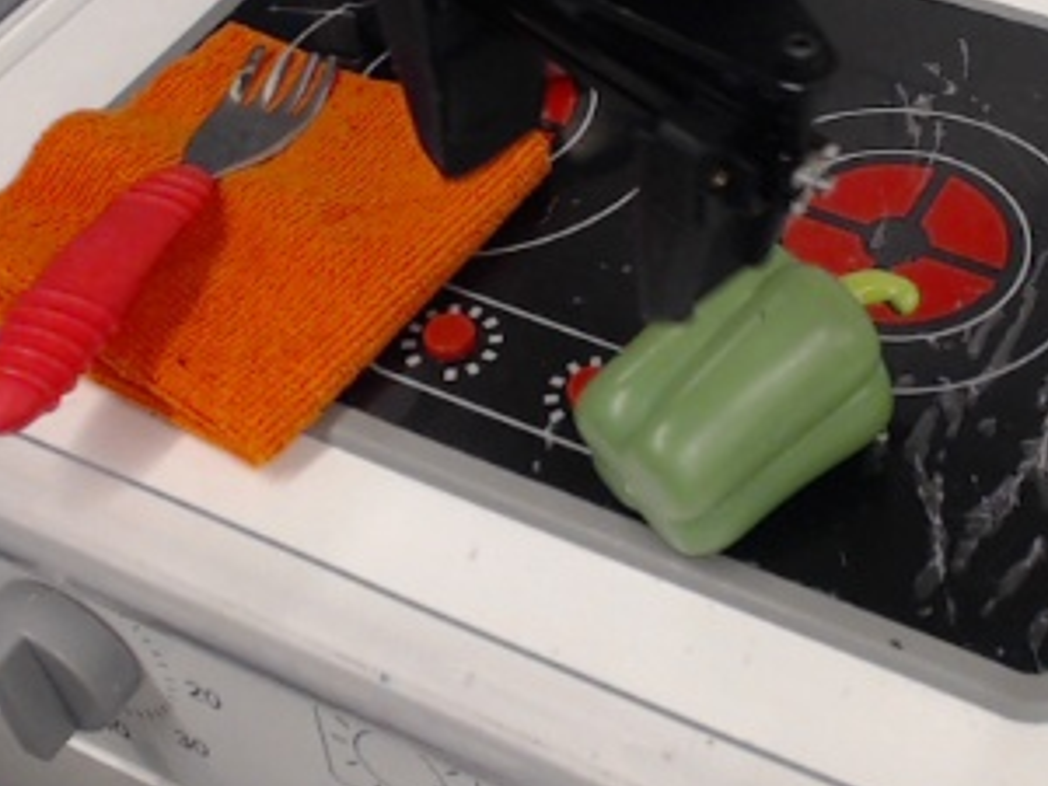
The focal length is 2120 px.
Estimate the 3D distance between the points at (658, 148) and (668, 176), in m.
0.005
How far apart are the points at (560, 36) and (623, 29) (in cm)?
1.2
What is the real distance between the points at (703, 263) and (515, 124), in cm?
6.8
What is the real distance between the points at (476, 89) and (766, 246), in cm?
6.1
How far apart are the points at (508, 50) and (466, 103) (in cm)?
1.2
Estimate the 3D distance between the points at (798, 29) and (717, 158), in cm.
2.4
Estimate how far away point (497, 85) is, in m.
0.39
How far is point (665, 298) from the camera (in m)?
0.37
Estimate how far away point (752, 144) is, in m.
0.34
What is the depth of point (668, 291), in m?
0.36
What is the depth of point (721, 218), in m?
0.34
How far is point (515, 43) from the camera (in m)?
0.39
